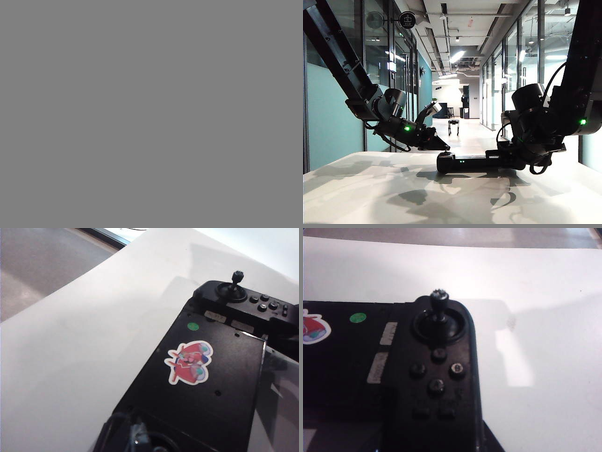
<question>Is the red cartoon sticker near (189, 363) on the gripper's right or left side? Return JSON.</question>
<answer>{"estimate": "right"}</answer>
<question>For this frame, decide whether the end effector is aligned with the remote control near (210, 381) to within 3 centimeters. Return JSON.</question>
<answer>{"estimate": false}</answer>
<question>How far forward of the tool tip is the remote control near (210, 381), along the tool axis? Answer in centimeters. Return JSON.</question>
<answer>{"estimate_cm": 5.6}</answer>
